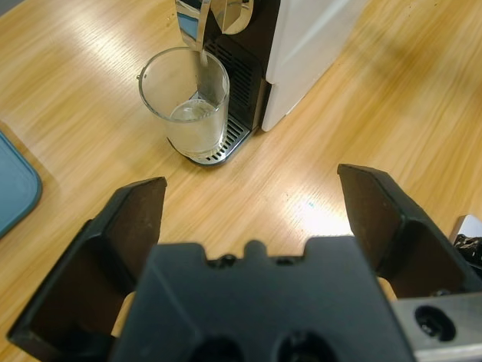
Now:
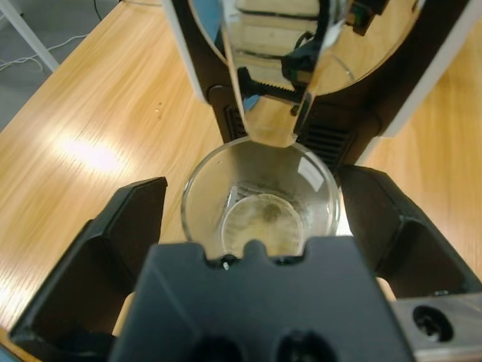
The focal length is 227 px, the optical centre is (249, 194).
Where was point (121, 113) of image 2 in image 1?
[140, 9]
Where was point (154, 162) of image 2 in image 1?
[150, 57]
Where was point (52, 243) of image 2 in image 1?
[59, 84]
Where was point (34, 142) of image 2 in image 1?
[66, 7]
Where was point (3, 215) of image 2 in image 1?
[28, 53]
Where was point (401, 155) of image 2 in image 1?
[323, 126]
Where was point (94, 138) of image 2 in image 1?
[113, 21]
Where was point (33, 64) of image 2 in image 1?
out of view
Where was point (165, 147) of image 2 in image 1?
[163, 49]
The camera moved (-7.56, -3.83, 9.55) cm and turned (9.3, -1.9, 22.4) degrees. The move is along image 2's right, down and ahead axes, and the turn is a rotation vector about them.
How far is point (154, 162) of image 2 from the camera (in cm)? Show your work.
In image 1: (150, 57)
Lens distortion: small
With the camera's turn undone = (150, 57) rotated by (-9.3, 1.9, -22.4) degrees = (130, 145)
Disparity in x = 130 - 154 = -24 px
Pixels from centre = 130 - 249 = -119 px
Depth = (focal length * move right - pixels from centre * move ahead) / disparity = (227 * (-7.56) - (-119) * 9.55) / (-24) = (-1716.12 - (-1136.45)) / (-24) = -579.67 / (-24) = 24.2 cm
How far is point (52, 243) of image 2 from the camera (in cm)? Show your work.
In image 1: (59, 84)
Lens distortion: small
With the camera's turn undone = (59, 84) rotated by (-9.3, 1.9, -22.4) degrees = (59, 200)
Disparity in y = 200 - 243 = -43 px
Pixels from centre = 200 - 194 = 6 px
Depth = (focal length * move down - pixels from centre * move ahead) / disparity = (227 * (-3.83) - 6 * 9.55) / (-43) = (-869.41 - 57.3) / (-43) = -926.71 / (-43) = 21.6 cm
